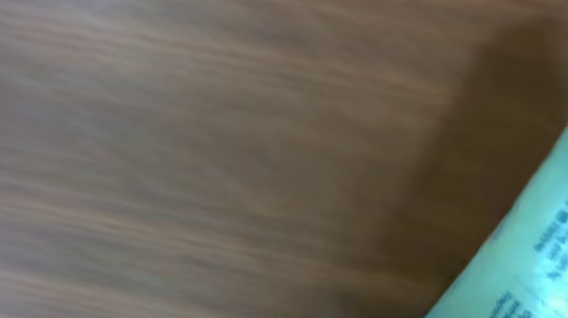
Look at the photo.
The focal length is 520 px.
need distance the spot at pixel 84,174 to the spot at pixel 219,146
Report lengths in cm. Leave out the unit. 3.3
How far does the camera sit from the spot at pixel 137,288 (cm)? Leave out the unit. 13.0
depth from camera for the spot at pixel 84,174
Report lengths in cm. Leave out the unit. 12.5
